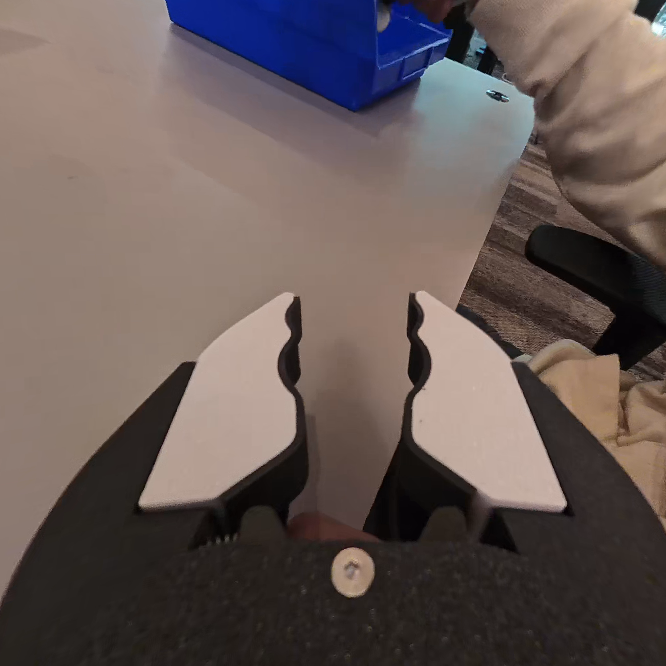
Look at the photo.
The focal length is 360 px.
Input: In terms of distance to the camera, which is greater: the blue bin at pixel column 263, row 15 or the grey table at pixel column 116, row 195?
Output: the blue bin
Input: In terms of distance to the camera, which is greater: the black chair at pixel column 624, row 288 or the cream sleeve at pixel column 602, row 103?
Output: the black chair
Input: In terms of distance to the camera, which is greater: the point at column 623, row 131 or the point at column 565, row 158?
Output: the point at column 565, row 158
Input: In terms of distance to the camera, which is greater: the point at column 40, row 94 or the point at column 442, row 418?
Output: the point at column 40, row 94
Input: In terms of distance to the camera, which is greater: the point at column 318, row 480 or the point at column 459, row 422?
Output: the point at column 318, row 480
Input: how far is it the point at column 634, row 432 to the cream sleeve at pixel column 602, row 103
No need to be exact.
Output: 28 centimeters
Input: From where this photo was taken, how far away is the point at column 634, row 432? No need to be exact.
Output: 28 centimeters
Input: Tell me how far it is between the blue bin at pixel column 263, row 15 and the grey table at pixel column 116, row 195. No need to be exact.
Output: 27 centimeters
